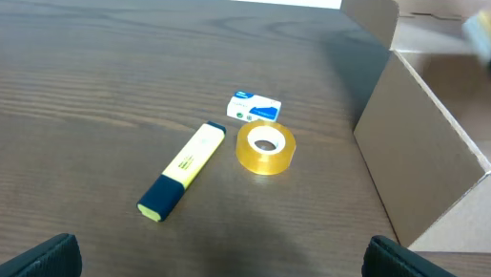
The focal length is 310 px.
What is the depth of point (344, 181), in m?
0.29
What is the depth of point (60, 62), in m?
0.40
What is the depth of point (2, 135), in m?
0.30
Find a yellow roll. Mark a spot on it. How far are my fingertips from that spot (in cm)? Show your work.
Where the fingertips would meet: at (216, 252), depth ≈ 9.5 cm
Yellow roll: at (265, 161), depth ≈ 28.1 cm
Forward = object depth - fingertip depth = 28.1 - 9.5 = 18.6 cm
Right of the fingertips ≈ 4.2 cm
Down from the fingertips ≈ -1.6 cm
Total distance = √(forward² + right² + down²) = √(18.6² + 4.2² + (-1.6)²) = 19.1 cm
